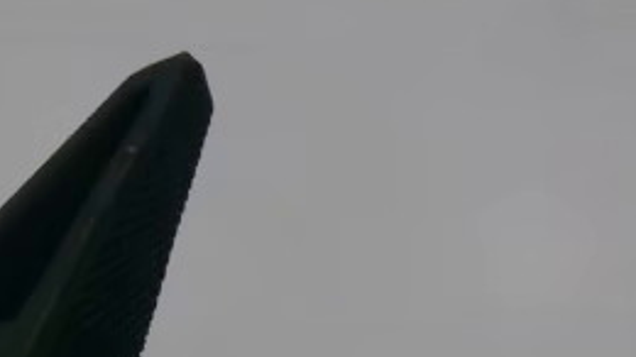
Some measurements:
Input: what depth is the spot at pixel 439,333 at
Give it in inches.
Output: It's about 9.9 inches away.
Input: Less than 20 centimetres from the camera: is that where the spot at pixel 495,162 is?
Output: no
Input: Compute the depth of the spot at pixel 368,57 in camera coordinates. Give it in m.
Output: The spot at pixel 368,57 sits about 0.341 metres away.
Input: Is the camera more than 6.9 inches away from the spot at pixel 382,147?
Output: yes
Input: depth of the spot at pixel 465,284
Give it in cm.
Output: 26.2 centimetres from the camera.
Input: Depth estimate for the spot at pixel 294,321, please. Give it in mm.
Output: Its depth is about 257 millimetres.
